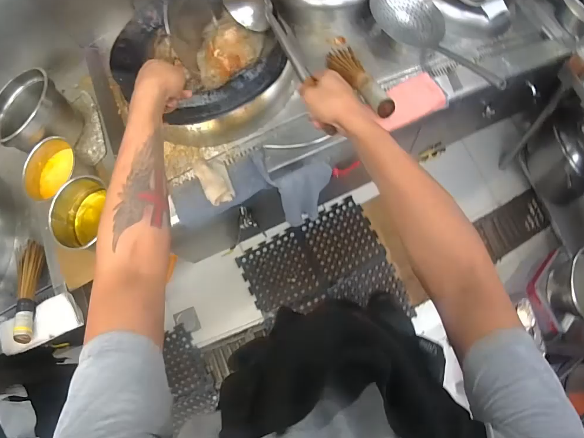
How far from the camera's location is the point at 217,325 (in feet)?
4.75

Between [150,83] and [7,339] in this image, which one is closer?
[150,83]

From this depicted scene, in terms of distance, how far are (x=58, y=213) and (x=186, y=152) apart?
0.36 metres

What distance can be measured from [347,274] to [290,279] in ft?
0.79

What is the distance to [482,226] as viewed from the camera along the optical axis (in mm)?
1539

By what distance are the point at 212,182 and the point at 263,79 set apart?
30.0cm

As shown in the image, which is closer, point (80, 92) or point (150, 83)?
point (150, 83)

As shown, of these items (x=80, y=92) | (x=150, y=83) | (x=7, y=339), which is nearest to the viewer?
(x=150, y=83)

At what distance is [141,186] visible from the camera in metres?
0.37

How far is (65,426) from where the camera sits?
0.20m

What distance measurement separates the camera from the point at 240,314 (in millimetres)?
1453

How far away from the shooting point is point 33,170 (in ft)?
2.44

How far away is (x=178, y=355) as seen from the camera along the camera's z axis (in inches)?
55.96

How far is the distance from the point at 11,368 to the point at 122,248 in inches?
26.76

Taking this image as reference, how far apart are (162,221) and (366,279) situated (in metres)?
1.21

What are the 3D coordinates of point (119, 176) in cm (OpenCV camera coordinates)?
(-19.0, -5.1, 37.0)

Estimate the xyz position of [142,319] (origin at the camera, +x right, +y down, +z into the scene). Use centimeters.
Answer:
(-14.0, 9.5, 31.0)

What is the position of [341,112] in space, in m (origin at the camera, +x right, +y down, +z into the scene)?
(0.069, -0.135, 0.449)

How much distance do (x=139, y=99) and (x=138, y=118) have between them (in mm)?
32

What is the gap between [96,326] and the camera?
0.954ft

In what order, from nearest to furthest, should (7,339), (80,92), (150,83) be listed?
(150,83), (7,339), (80,92)

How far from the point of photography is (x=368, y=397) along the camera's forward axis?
0.979 ft
